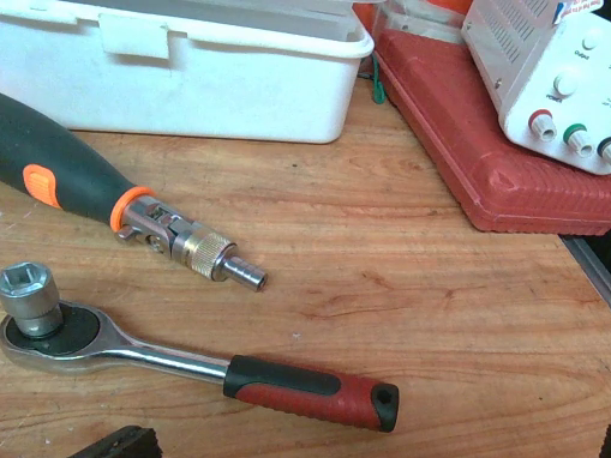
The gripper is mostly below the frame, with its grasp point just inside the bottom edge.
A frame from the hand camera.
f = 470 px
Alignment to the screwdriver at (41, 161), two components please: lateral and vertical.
Jog 15.5 centimeters left and 2.8 centimeters up.

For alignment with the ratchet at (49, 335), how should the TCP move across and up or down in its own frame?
You'd move 12.2 centimeters left and 2.0 centimeters down.

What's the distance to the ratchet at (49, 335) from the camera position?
Approximately 17.0 centimeters.

